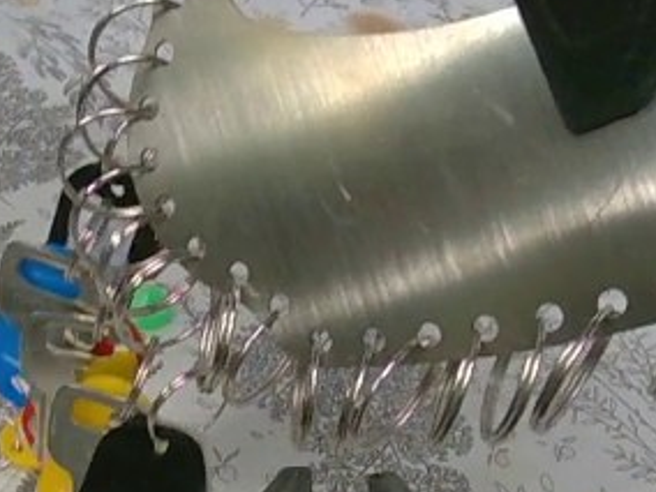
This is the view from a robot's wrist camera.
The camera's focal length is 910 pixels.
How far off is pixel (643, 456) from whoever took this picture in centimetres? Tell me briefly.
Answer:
I'd estimate 33.3 cm.
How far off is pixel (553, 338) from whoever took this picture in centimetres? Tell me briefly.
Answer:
I'd estimate 13.4 cm.
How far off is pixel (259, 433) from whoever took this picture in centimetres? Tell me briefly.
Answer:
I'd estimate 30.1 cm.
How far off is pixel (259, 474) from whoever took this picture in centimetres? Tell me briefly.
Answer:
I'd estimate 28.8 cm.
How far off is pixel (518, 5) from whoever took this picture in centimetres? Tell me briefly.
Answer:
I'd estimate 12.2 cm.
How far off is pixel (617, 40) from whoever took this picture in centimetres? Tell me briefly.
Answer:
I'd estimate 12.1 cm.
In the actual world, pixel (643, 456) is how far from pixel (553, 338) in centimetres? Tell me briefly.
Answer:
~22.7 cm
